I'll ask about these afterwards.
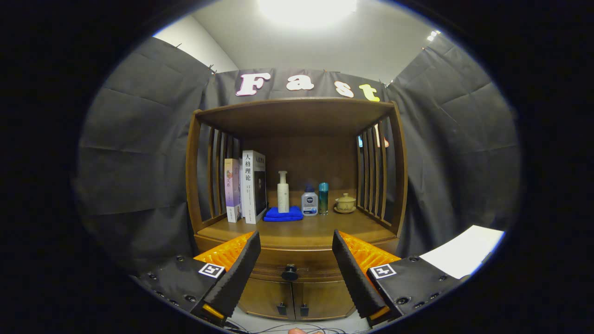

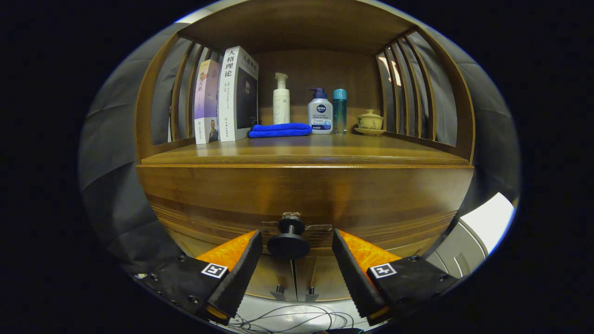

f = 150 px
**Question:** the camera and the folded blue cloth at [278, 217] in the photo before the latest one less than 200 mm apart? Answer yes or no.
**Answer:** No.

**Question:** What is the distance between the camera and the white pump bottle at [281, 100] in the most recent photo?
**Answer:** ~338 mm.

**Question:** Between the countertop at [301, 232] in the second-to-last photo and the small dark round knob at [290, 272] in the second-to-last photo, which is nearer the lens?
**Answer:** The small dark round knob.

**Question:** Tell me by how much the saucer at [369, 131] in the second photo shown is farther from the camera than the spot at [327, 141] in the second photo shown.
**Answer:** ~124 mm.

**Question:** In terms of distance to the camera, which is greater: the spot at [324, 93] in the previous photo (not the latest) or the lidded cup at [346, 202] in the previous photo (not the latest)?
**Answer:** The spot at [324, 93] in the previous photo (not the latest).

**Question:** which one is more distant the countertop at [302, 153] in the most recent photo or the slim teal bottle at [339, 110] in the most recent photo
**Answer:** The slim teal bottle.

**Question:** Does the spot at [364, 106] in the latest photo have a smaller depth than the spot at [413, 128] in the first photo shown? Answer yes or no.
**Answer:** Yes.

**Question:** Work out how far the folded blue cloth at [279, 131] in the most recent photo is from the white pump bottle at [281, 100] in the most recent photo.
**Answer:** ~113 mm.

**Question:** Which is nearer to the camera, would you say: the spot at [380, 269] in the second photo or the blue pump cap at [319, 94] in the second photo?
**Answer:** The spot at [380, 269] in the second photo.

